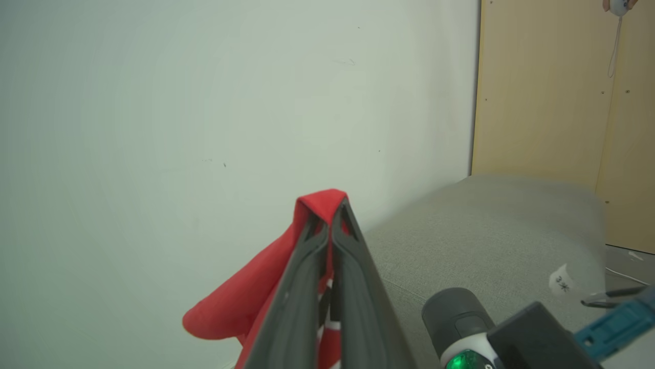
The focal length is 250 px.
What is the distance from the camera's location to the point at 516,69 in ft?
3.256

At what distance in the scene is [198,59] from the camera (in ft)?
1.727

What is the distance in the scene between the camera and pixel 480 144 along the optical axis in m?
1.161

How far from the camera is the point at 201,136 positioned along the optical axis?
55.8cm

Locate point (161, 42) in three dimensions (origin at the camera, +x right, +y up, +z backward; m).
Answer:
(-0.336, 0.308, -0.476)

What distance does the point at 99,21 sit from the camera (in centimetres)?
40.7

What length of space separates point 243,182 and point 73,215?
33.4cm

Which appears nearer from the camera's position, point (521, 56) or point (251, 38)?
point (251, 38)

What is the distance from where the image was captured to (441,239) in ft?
2.273

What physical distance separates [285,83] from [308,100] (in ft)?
0.285

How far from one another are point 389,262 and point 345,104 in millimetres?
516

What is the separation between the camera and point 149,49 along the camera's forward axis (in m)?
0.465

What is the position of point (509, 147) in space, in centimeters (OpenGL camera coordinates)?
(80.2, 21.6, -108.6)

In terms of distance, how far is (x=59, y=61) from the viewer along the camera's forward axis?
0.385 metres

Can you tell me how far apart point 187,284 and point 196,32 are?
56.6 cm

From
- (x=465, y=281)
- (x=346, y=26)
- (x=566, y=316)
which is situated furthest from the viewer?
(x=346, y=26)

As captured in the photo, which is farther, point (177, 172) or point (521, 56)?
point (521, 56)

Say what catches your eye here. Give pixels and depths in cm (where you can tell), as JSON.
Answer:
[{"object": "wooden panel", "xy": [563, 103]}, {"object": "grey seat", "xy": [486, 231], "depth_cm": 72.3}]
